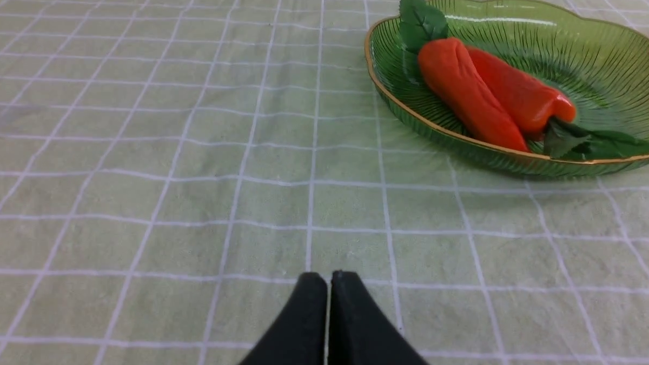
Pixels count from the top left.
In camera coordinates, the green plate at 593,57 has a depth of 43.6 centimeters.
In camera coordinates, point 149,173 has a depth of 32.2 centimeters.
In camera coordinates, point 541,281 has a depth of 26.9 centimeters.
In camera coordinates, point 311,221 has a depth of 29.5 centimeters.
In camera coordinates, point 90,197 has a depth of 30.3 centimeters.
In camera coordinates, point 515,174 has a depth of 33.3 centimeters.
